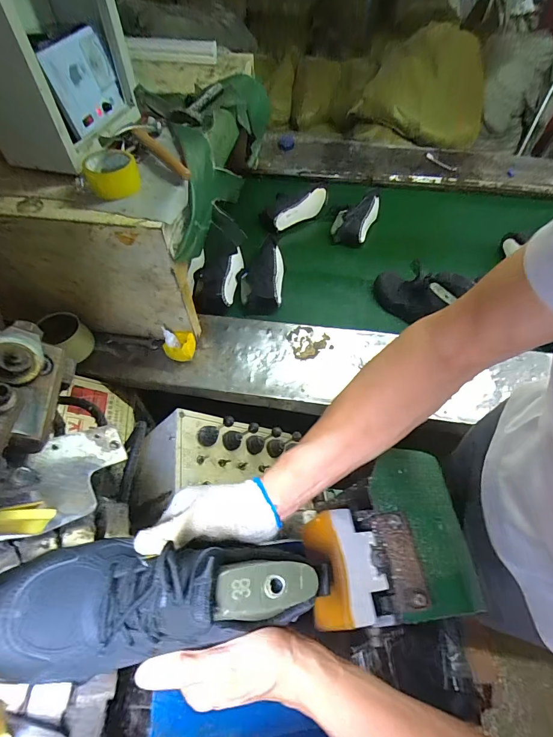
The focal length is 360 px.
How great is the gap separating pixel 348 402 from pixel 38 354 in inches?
11.76

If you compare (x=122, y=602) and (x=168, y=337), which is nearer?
(x=122, y=602)

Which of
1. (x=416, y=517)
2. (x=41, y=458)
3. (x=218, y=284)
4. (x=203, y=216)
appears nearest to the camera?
(x=41, y=458)

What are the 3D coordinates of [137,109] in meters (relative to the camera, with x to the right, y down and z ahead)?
(-0.332, -0.622, 0.870)

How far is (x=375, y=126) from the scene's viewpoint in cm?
175.8

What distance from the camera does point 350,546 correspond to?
1.185ft

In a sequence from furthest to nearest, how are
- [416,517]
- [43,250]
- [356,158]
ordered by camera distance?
[356,158]
[43,250]
[416,517]

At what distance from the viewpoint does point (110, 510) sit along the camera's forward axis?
1.291 feet

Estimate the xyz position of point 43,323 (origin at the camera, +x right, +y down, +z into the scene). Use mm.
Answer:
(-547, -107, 852)

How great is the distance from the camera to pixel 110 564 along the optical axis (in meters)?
0.30

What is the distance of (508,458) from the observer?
1.550 feet

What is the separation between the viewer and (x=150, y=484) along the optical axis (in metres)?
0.71

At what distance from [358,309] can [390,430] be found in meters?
0.75

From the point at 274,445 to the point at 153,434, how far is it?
261 mm

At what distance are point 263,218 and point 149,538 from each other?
1.08 metres

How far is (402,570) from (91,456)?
0.34 meters

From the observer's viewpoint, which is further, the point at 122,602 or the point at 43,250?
the point at 43,250

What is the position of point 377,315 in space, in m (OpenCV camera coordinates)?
(0.300, -0.156, 1.073)

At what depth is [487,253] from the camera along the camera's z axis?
1444mm

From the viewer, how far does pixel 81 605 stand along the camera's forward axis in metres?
0.28

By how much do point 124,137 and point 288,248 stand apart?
0.55 meters

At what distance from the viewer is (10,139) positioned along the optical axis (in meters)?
0.71

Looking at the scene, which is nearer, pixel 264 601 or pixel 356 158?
pixel 264 601
